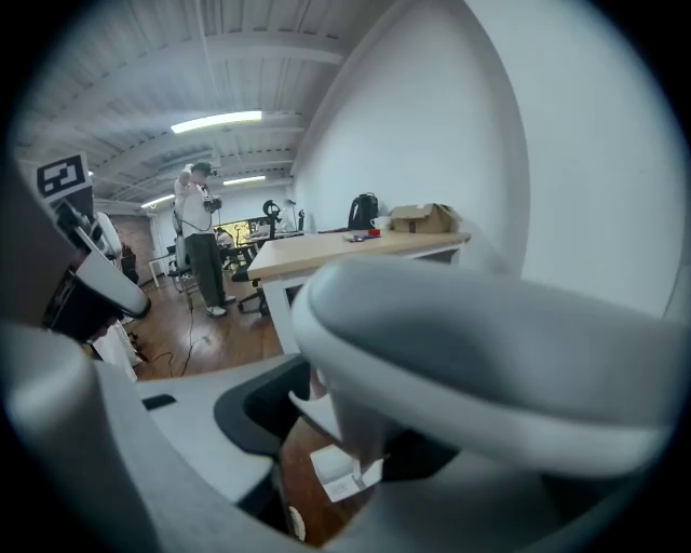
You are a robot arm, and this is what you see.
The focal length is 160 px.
Q: how far away is the surface at [366, 188] from the camera in this shot
[meters]
A: 1.50 m
Q: I want to know how far the surface at [391, 171] is from the surface at [353, 170]. [meters]
A: 0.65 m
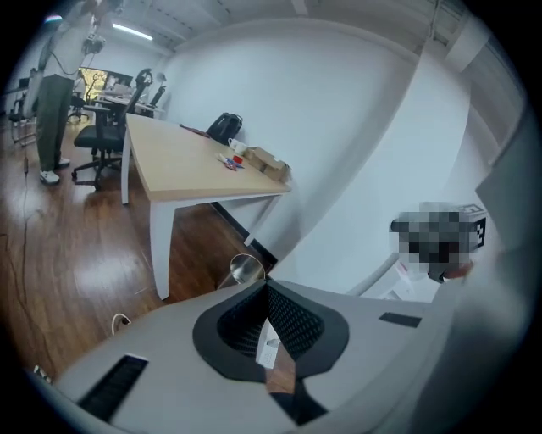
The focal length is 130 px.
Q: how far away is the surface at [195, 124] from the camera in this shot
[meters]
A: 1.50 m
Q: I want to know how far the surface at [257, 100] is from the surface at [290, 269]. [meters]
A: 1.65 m
